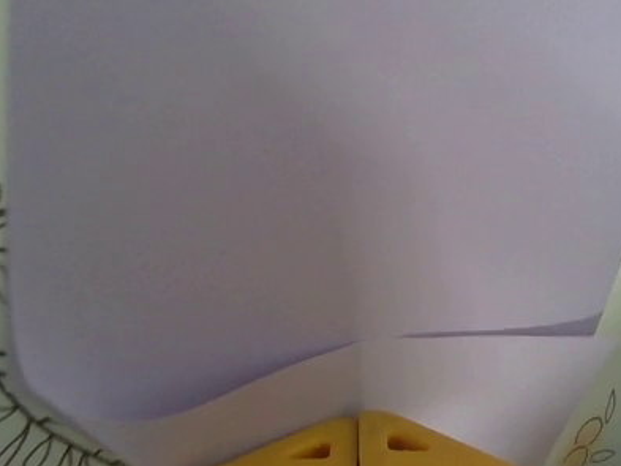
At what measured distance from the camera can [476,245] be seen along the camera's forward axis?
9.3 centimetres

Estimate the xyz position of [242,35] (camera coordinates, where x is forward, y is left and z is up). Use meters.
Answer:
(0.063, 0.007, 0.020)

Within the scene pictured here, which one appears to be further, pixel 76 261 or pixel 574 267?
pixel 574 267

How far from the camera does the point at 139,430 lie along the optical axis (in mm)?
76

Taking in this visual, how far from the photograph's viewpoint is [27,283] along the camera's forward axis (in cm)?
6.3

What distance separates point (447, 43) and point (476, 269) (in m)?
0.036

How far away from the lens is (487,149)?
86 millimetres

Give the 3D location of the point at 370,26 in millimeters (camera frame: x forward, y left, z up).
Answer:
(70, -7, 24)

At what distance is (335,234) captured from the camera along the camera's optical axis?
0.079 meters

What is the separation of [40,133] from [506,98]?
0.059 metres

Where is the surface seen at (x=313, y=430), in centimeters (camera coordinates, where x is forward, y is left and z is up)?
(8.6, -0.1, -2.7)

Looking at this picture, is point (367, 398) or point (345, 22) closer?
point (345, 22)

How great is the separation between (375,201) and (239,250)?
1.9 cm

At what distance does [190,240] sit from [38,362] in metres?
0.020

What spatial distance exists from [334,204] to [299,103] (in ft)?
0.046

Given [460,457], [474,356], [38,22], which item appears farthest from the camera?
[474,356]

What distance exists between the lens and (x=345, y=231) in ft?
0.260

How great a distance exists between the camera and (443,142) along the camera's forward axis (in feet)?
0.269

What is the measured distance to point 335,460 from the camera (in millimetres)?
76

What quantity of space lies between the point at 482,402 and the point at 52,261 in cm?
7.7

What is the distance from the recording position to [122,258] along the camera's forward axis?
6.6cm

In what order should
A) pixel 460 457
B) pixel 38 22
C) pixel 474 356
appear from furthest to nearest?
pixel 474 356 > pixel 460 457 > pixel 38 22

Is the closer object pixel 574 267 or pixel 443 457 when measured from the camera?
pixel 443 457
